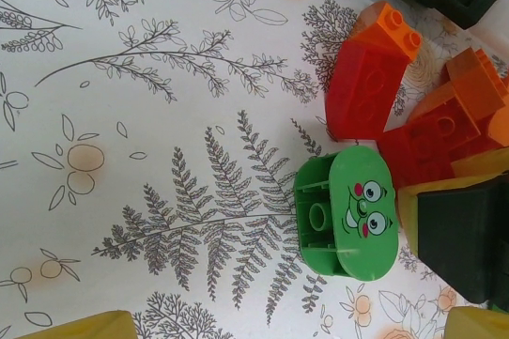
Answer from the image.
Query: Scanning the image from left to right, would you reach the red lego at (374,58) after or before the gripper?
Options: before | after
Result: after
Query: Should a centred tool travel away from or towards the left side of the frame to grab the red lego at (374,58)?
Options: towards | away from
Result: away from
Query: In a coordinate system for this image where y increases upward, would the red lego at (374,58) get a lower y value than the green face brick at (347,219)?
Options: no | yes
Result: no
